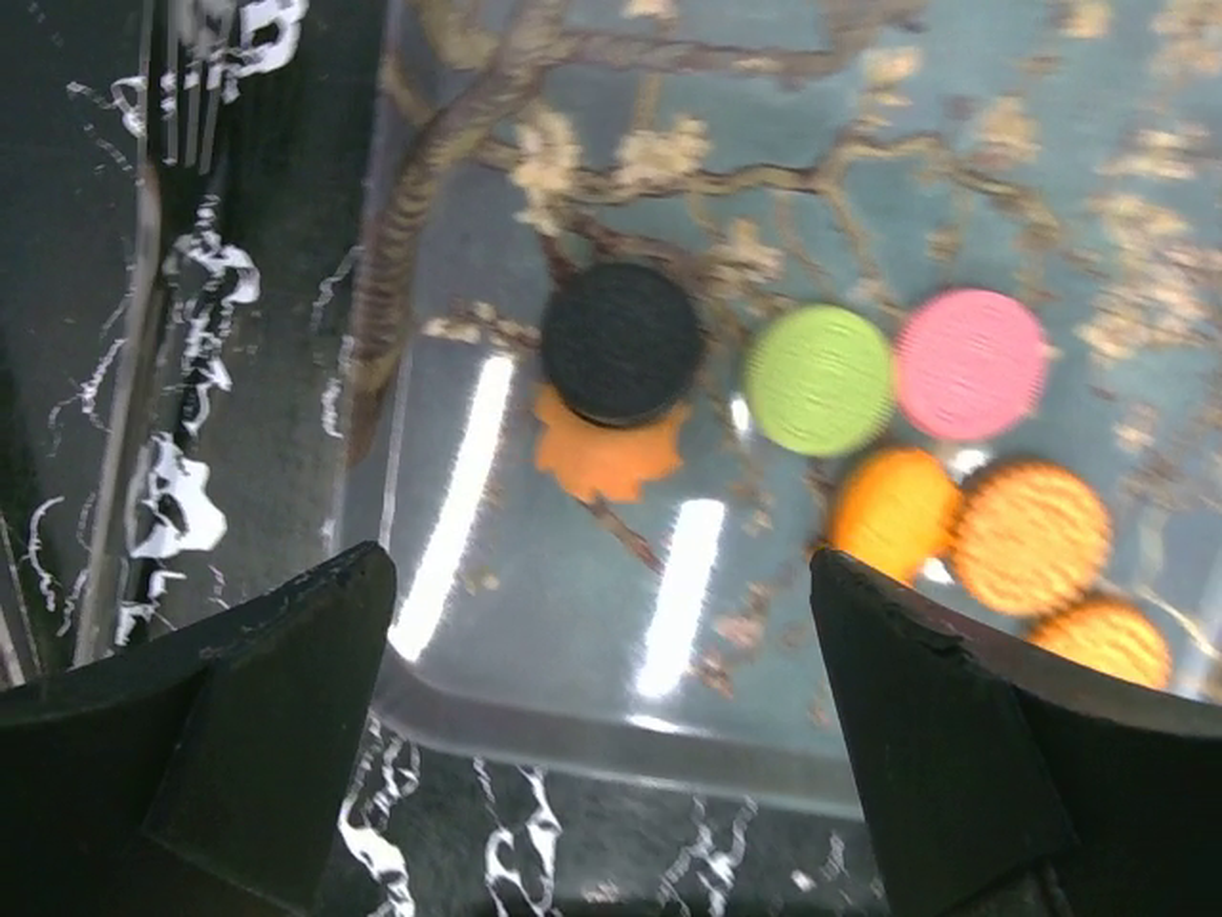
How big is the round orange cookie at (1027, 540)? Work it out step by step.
Actual size ≈ 4.7 cm
Endpoints: (985, 604), (1072, 474)
Size in the image = √((1072 − 985)² + (604 − 474)²) = 156 px
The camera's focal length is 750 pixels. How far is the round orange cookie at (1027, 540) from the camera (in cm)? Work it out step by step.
Depth = focal length × actual size ÷ size in the image = 750 × 4.7 ÷ 156 = 22.6 cm
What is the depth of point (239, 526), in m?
0.24
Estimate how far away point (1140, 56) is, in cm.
21.0
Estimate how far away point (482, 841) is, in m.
0.27
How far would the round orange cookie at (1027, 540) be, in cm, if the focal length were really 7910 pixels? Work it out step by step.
Depth = focal length × actual size ÷ size in the image = 7910 × 4.7 ÷ 156 = 238.3 cm
